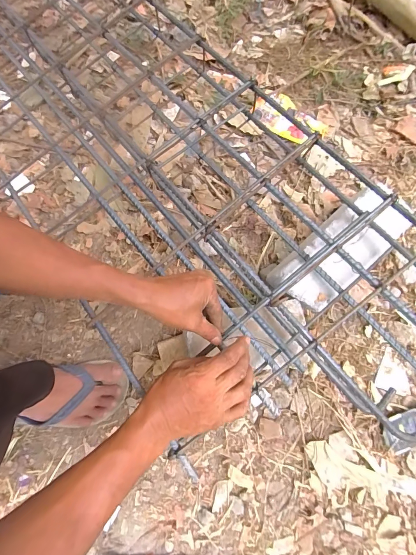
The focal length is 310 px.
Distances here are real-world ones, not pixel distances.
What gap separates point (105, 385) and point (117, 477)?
9.56 inches

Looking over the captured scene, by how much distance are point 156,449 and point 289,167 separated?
2.012 feet

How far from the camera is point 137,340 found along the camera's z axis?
61.0cm

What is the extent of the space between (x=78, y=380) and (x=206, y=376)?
0.922 feet

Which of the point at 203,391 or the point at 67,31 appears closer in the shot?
the point at 203,391

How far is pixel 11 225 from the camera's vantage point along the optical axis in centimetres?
32.1

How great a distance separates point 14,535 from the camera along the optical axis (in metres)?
0.281

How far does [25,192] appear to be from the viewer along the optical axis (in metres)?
0.659

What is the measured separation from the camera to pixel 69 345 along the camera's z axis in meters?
0.601

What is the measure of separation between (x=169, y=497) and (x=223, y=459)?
0.111m

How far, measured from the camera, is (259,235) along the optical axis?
2.175 ft

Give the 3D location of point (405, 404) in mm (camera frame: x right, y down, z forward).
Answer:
(341, 217, 613)

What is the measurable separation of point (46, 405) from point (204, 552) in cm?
35.1

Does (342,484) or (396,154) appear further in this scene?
(396,154)

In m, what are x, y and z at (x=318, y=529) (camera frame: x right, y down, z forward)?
(0.170, 0.398, 0.566)

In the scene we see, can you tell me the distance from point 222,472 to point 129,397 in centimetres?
20.6

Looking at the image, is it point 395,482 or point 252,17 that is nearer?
point 395,482

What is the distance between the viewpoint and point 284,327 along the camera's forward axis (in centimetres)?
53.2

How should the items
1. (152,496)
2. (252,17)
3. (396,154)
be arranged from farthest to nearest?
1. (252,17)
2. (396,154)
3. (152,496)

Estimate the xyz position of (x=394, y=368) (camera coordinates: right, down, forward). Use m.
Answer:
(0.342, 0.161, 0.638)

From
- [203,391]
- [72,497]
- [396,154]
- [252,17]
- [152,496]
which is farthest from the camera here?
[252,17]

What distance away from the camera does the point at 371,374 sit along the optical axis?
0.629 m

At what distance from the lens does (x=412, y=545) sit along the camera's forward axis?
22.71 inches
